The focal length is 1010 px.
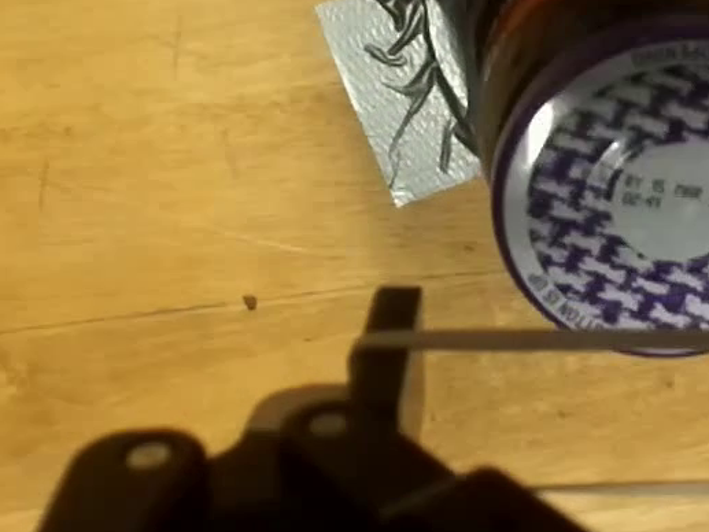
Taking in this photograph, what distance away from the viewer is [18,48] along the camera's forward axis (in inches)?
12.55

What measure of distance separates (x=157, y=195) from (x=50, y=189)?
0.034 metres

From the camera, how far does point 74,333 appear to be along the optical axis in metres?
0.374

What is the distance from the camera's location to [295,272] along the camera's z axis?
0.349 m

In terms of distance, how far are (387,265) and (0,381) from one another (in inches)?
5.90

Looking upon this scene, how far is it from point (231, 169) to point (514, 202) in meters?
0.182

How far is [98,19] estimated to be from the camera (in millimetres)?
310

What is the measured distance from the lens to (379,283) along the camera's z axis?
347mm

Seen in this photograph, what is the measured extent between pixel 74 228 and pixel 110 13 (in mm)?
78

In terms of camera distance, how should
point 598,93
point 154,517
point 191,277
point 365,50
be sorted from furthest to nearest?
1. point 191,277
2. point 365,50
3. point 598,93
4. point 154,517

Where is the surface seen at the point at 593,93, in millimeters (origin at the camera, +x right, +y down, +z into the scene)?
(37, -27, 153)

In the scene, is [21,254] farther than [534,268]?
Yes

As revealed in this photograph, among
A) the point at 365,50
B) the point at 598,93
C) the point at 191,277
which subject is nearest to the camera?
the point at 598,93

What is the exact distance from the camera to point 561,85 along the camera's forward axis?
155mm

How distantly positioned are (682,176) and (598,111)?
1.8cm

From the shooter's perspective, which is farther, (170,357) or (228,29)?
(170,357)

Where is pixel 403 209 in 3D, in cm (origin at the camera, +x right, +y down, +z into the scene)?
(1.6, -1.9, 33.1)

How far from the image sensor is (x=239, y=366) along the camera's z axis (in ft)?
1.224

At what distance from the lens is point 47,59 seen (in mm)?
320

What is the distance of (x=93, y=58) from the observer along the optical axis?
317mm

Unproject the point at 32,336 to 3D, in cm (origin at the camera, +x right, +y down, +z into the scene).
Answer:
(-11.1, 2.4, 37.7)

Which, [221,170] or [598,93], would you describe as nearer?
[598,93]

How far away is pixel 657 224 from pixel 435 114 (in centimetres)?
15.5
